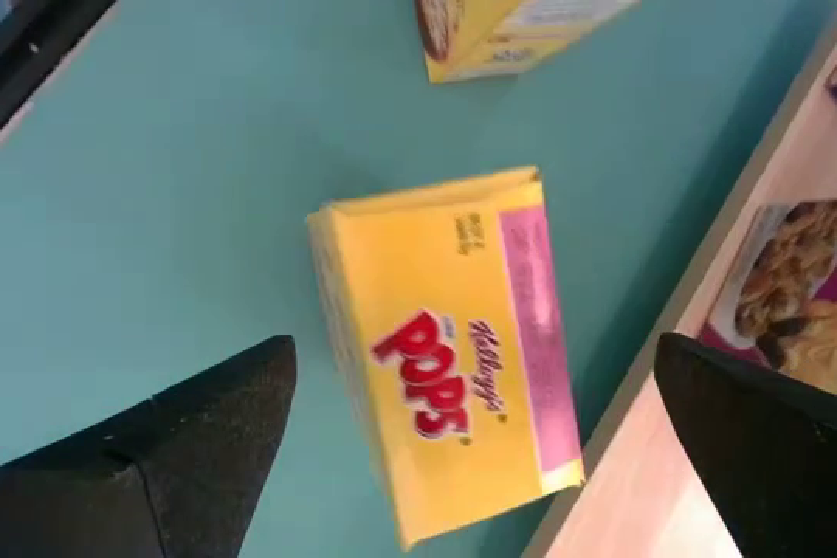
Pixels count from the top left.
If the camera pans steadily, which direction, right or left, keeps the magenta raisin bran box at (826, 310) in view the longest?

Right

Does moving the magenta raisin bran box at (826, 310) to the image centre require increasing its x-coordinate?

No

